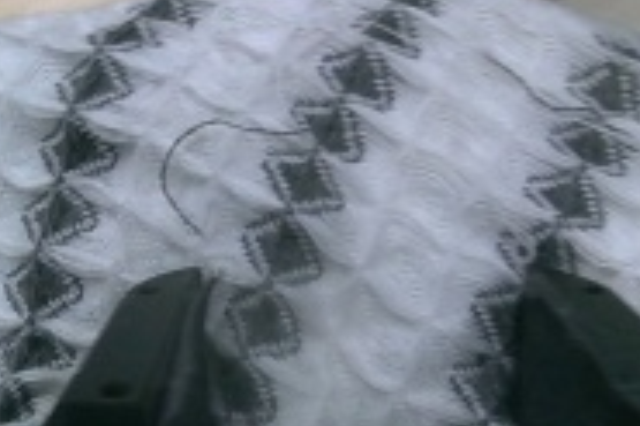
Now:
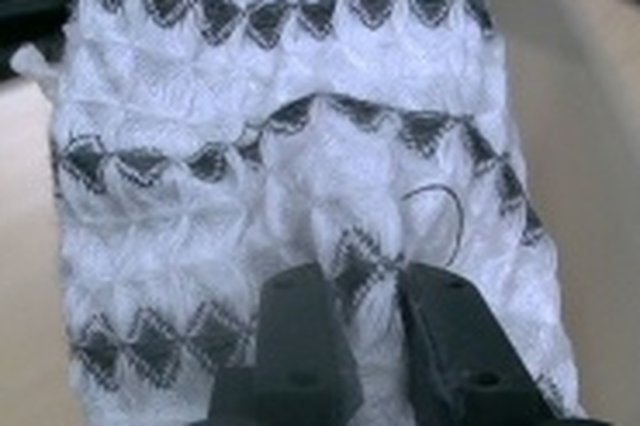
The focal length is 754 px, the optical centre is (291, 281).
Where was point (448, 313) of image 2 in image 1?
on the gripper
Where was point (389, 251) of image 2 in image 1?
moved
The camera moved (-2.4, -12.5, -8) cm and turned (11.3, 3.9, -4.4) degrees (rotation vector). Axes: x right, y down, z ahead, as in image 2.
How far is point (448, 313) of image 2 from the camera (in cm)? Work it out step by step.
Same point in image 1: it moves with the camera, so can't triangulate
Depth by eye ~ 9.3 cm
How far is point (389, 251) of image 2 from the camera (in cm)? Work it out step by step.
Same point in image 1: it moved, so can't triangulate
Depth by eye ~ 12.2 cm
